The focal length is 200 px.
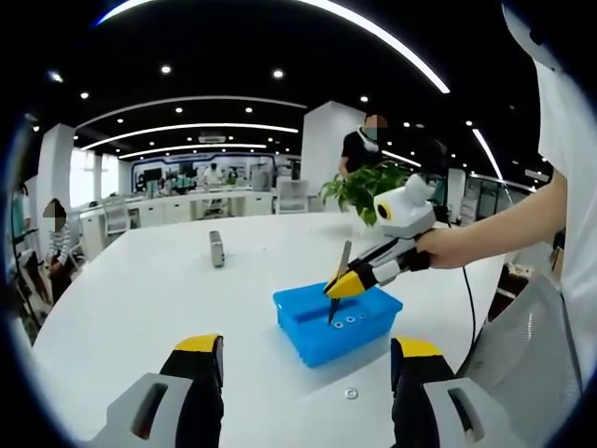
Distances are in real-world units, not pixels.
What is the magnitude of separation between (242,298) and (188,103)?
427.9 cm

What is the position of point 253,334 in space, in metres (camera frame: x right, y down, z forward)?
(-0.085, 0.138, 0.266)

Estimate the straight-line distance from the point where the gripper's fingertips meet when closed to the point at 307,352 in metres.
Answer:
0.11

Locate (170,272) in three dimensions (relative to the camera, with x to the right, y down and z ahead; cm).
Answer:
(-36.0, 7.4, 41.1)

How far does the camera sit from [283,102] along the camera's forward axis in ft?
10.20

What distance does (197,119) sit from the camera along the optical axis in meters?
3.42

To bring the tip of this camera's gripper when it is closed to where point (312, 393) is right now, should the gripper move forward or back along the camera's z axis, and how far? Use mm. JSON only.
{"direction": "forward", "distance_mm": 61}

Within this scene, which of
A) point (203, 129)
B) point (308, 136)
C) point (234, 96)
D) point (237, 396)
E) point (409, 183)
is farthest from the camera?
point (203, 129)

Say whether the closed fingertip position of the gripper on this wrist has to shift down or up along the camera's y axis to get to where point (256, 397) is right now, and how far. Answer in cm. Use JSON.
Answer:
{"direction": "down", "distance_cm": 11.3}

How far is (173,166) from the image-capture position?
4.18 m

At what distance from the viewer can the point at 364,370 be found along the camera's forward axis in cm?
21.0

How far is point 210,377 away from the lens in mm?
60

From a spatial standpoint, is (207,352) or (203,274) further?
(203,274)

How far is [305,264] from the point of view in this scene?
0.53 m

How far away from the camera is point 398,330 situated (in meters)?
0.28

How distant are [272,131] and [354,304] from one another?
5438 mm

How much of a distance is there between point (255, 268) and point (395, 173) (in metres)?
0.64

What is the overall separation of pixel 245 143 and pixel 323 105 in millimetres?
2615

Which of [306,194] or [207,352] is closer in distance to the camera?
[207,352]

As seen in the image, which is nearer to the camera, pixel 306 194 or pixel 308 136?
pixel 306 194

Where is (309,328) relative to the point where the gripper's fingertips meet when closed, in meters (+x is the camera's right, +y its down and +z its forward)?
(-0.005, 0.073, 0.171)

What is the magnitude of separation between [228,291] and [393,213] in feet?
1.10

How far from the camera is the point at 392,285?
431mm

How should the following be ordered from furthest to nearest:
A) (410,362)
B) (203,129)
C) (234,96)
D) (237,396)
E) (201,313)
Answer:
(203,129), (234,96), (201,313), (237,396), (410,362)

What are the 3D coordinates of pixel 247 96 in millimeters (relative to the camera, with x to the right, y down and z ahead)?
(-1163, -2736, 2784)

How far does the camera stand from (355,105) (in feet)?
9.65

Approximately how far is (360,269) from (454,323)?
24.8 cm
